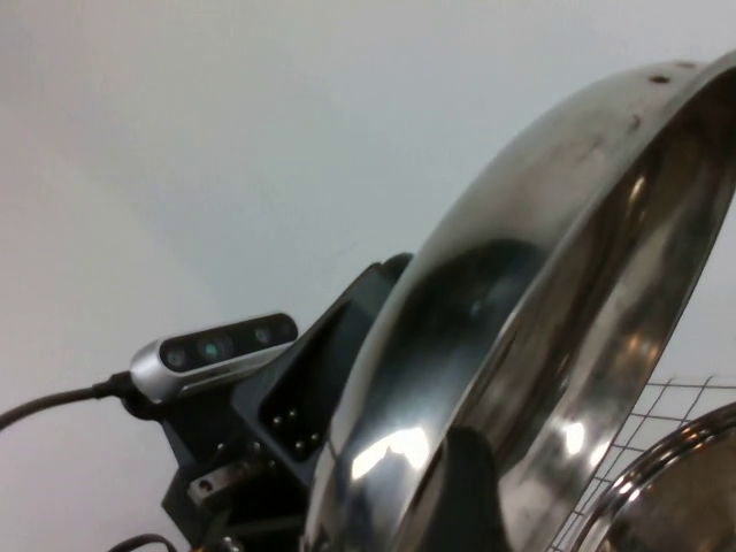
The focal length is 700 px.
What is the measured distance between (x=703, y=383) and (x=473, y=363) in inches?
24.56

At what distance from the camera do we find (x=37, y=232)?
0.964 meters

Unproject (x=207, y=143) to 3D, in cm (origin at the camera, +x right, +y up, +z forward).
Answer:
(-19.2, 18.0, 85.2)

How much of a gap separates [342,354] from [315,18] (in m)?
0.534

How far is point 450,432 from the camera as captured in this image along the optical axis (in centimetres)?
11.1

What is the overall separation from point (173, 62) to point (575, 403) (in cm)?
69.3

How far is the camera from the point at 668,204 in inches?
8.44

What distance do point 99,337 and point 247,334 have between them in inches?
28.15

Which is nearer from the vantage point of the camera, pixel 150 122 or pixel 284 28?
pixel 284 28

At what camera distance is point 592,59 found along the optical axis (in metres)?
0.478

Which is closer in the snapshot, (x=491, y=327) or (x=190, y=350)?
(x=491, y=327)

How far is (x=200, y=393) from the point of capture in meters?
0.288

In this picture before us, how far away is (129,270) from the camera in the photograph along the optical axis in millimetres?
1004

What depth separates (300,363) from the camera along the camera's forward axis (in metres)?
0.205

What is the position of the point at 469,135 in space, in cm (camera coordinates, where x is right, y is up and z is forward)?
(9.1, 13.7, 61.4)

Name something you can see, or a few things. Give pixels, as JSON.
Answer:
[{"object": "lid", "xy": [552, 288]}]

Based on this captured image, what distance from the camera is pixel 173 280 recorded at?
1002 mm

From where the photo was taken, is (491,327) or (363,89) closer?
(491,327)
